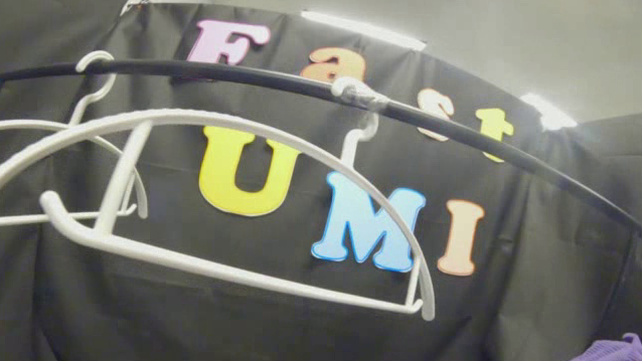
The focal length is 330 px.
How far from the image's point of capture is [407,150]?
0.935 meters

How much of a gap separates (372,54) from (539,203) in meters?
0.826

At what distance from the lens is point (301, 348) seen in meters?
0.841

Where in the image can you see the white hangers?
(155, 187)

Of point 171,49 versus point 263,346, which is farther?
point 171,49

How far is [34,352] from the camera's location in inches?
24.46

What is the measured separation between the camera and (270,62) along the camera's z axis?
1.176 metres

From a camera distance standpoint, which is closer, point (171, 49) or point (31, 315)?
point (31, 315)

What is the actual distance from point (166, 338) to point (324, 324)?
51.3 centimetres

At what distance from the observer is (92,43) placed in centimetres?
98.2

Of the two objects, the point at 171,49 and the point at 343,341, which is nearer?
the point at 343,341

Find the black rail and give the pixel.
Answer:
[456,133]

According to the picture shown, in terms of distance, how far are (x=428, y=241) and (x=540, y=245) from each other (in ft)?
1.462

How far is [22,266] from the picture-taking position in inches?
26.83

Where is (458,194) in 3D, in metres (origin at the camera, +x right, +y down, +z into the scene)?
(0.423, 0.031, 0.932)

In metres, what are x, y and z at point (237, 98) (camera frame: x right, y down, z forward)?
(-0.277, -0.338, 1.070)

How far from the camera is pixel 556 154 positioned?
1016mm

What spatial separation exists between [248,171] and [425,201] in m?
0.568

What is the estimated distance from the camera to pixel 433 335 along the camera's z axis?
85.5 centimetres
